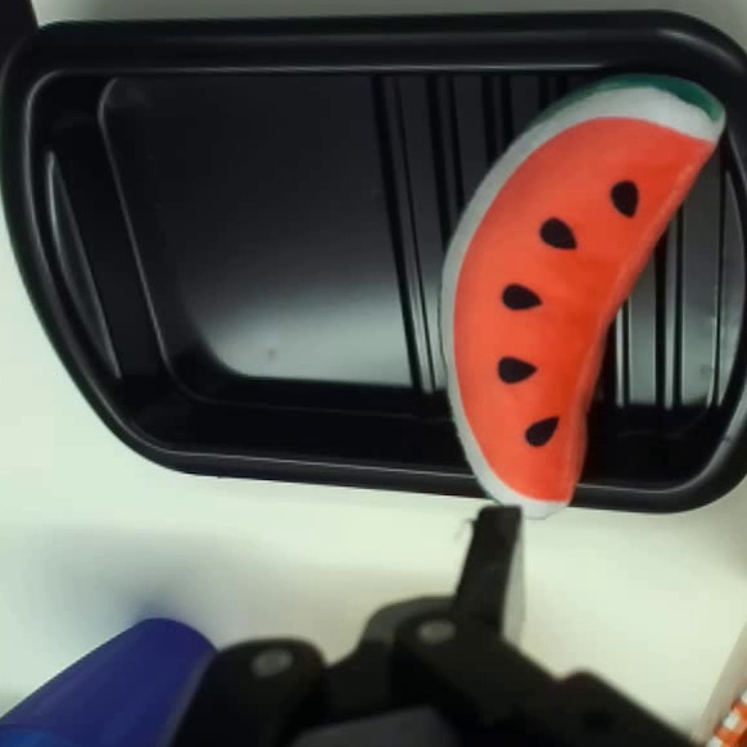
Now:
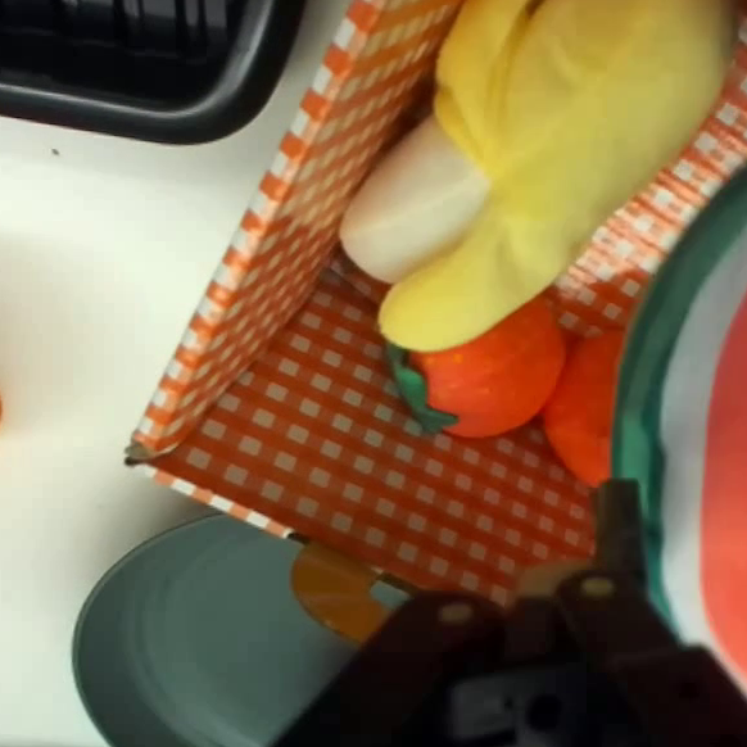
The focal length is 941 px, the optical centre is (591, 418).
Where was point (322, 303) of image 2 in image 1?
out of view
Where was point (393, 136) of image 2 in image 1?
out of view
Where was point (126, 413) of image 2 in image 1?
hidden
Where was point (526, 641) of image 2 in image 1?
on the gripper
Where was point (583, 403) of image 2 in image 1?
out of view
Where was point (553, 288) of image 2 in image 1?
out of view
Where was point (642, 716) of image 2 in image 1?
on the gripper
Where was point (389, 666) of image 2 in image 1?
on the gripper
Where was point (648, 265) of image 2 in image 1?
out of view
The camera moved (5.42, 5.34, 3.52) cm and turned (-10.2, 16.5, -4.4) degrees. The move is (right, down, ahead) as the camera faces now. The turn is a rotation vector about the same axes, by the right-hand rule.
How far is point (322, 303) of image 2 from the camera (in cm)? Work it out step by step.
Same point in image 1: out of view, so can't triangulate
Depth ~ 30.7 cm
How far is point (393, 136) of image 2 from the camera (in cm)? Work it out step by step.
Same point in image 1: out of view, so can't triangulate
Depth ~ 25.9 cm
